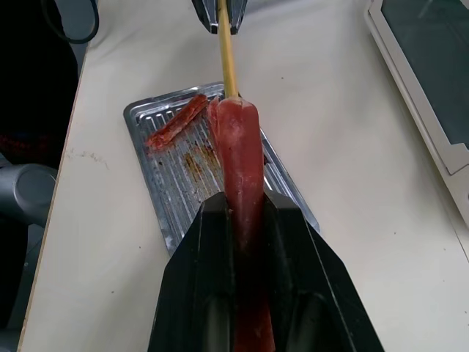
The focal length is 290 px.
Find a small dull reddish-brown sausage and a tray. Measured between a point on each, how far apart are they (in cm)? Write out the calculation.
Small dull reddish-brown sausage: pixel (163, 136), depth: about 31.1 cm
Tray: pixel (183, 175), depth: about 30.4 cm
Difference across the image: about 4.8 cm
Depth difference = 31.1 - 30.4 = 0.7 cm
Straight-line distance = sqrt(difference across the image^2 + depth difference^2) = sqrt(4.8^2 + 0.7^2) = 4.9 cm
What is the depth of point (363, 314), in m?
0.055
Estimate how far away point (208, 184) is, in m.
0.303
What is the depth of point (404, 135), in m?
0.347
